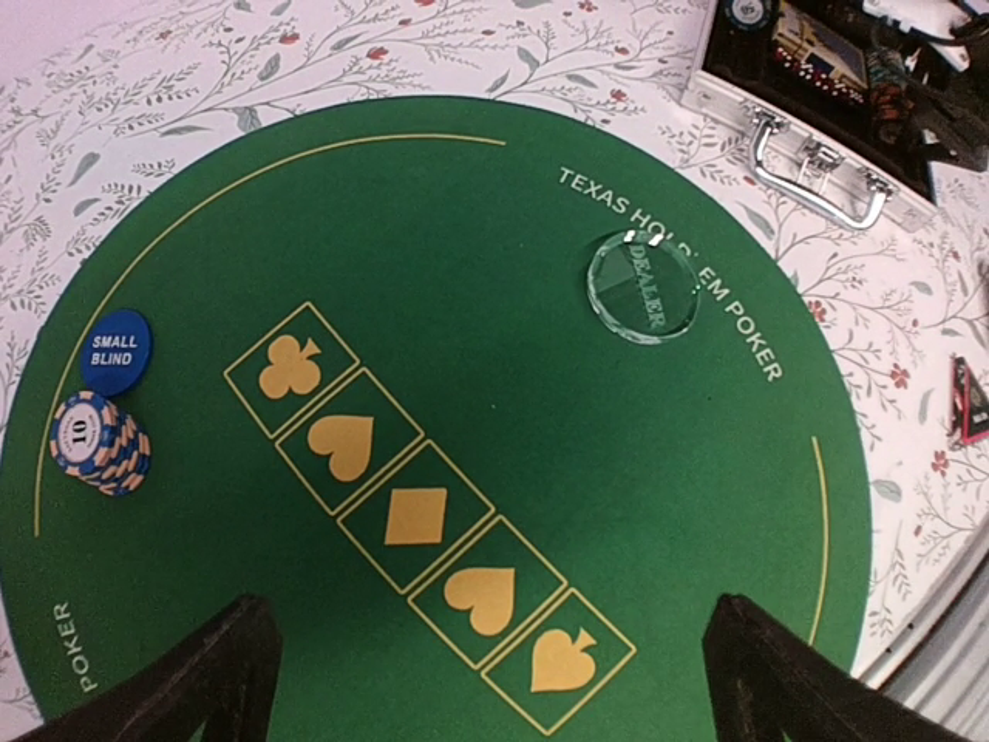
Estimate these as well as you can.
Toward the case handle at pixel (767,122), the blue small-blind disc at pixel (118,343) must move in the image in this vertical direction: up.
To line up with the gripper, the blue small-blind disc at pixel (118,343) must be moved to the right in this image.
From the camera's view, relative to the blue small-blind disc at pixel (118,343), the case handle at pixel (767,122) is on the right.
